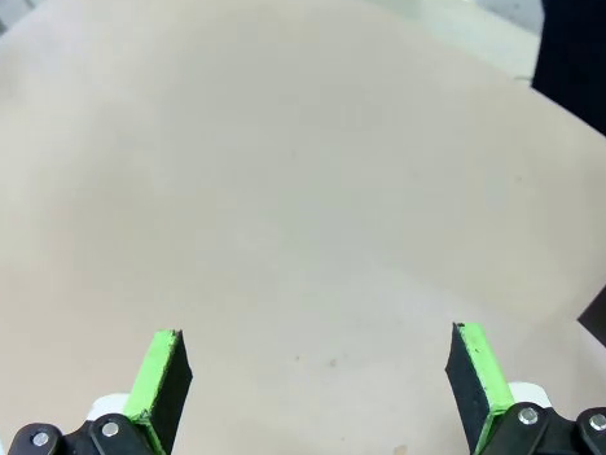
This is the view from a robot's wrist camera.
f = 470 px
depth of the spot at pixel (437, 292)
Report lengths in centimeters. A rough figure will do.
Around 34 centimetres.
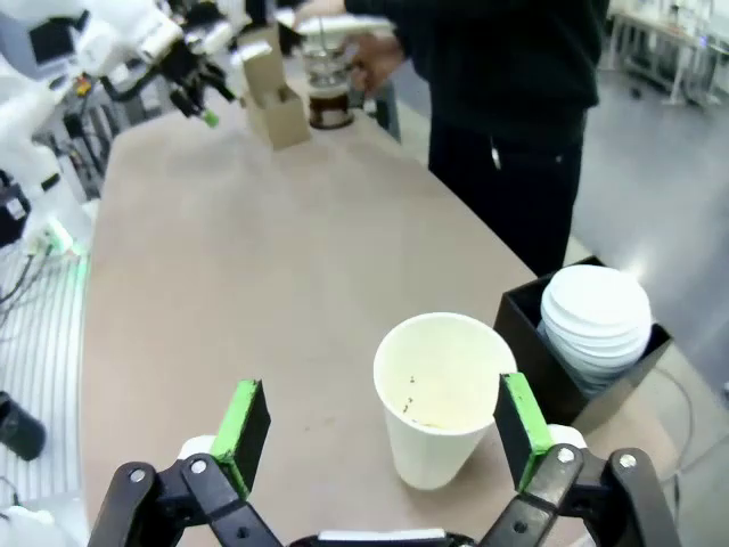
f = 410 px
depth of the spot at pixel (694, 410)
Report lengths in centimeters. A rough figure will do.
Around 115 centimetres.
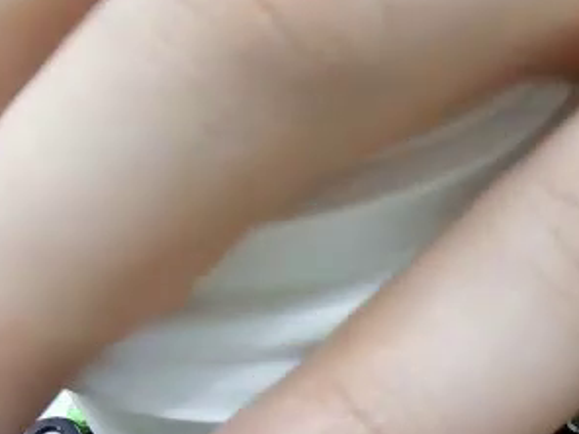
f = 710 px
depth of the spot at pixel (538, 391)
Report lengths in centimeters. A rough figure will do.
Around 5 centimetres.
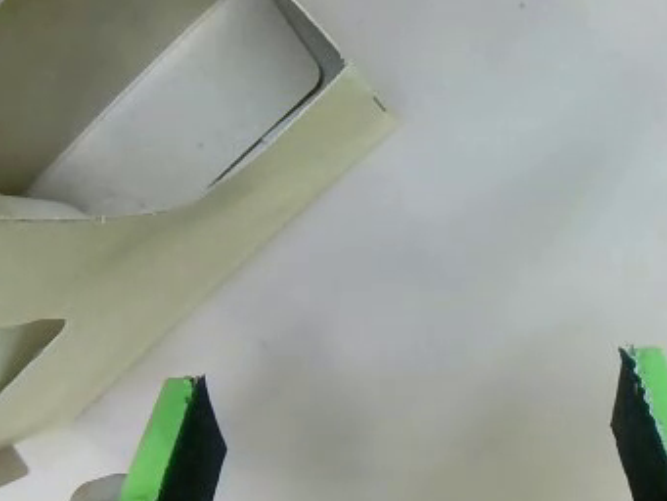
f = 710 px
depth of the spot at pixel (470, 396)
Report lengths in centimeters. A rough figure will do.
Around 24 centimetres.
